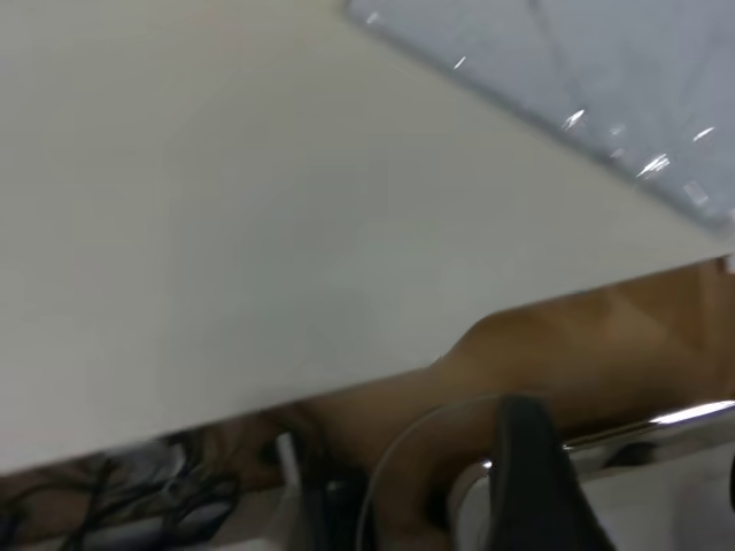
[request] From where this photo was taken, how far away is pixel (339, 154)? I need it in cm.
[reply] Around 47.6 cm.
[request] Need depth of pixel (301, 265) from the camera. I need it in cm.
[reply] 46.6 cm.
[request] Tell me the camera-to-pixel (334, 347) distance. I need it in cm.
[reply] Close to 46.2 cm.
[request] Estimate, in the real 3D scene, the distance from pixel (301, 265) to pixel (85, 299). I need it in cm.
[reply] ~13.9 cm
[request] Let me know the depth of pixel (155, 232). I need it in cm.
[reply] Approximately 46.1 cm.
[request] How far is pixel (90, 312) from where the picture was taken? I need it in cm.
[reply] Looks like 45.3 cm.
